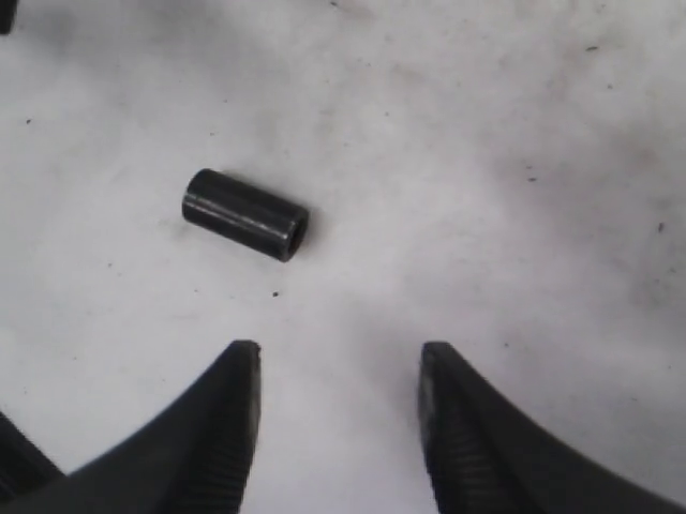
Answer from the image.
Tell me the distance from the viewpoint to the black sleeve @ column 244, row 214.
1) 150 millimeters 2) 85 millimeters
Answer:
1) 150 millimeters
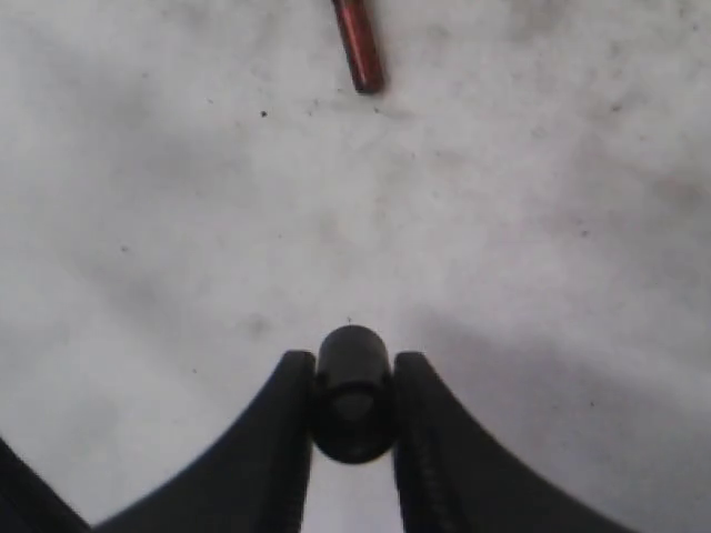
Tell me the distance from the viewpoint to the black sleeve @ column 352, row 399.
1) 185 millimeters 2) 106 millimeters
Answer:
2) 106 millimeters
